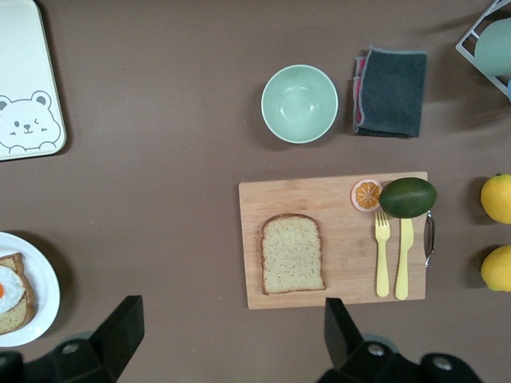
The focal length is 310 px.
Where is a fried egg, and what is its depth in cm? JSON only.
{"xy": [14, 295], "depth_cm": 56.0}
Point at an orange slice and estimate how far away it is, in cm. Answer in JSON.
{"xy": [366, 191], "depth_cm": 53.4}
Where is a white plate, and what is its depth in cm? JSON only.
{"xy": [40, 271], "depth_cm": 56.9}
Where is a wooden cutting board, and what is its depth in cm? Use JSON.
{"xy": [322, 199], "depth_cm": 54.3}
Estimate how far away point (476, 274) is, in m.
0.57
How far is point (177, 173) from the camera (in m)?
0.56
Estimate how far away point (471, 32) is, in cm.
50.0
